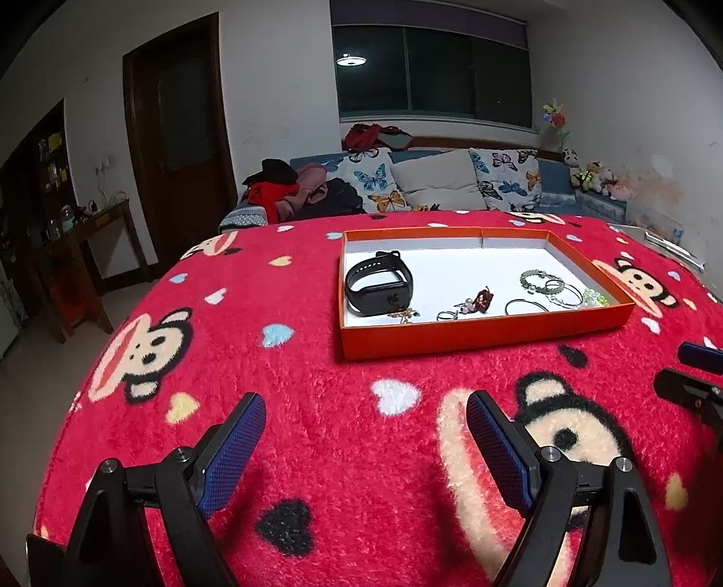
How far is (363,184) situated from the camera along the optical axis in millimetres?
1678

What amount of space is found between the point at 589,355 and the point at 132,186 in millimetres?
2708

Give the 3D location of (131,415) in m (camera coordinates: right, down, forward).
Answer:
(-0.187, 0.094, 0.163)

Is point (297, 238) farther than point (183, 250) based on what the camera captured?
No

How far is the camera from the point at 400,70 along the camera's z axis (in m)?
2.09

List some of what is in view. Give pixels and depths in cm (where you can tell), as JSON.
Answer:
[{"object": "orange tray", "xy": [482, 337], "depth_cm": 20.2}, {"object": "small red charm", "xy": [483, 299], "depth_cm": 24.7}, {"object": "black smart band", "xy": [379, 289]}, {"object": "sofa", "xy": [439, 180], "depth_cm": 172.8}, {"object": "red monkey-print blanket", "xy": [317, 411], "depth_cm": 17.2}, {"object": "wooden side table", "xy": [86, 232]}]

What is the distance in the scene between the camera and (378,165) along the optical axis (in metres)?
1.69

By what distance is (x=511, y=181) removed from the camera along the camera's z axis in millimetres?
1709

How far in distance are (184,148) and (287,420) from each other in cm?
251.9

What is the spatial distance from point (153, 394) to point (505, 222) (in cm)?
56.1

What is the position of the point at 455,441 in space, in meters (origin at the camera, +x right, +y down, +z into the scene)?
(0.054, 0.085, 0.145)

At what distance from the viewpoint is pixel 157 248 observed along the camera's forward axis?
2.00 m

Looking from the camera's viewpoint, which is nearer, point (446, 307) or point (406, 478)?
point (406, 478)

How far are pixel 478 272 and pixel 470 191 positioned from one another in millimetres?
1680

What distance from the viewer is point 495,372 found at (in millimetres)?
187

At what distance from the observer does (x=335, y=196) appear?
149.8cm

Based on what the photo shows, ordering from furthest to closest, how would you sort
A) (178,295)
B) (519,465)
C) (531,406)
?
(178,295) → (531,406) → (519,465)

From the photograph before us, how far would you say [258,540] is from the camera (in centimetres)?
9.8
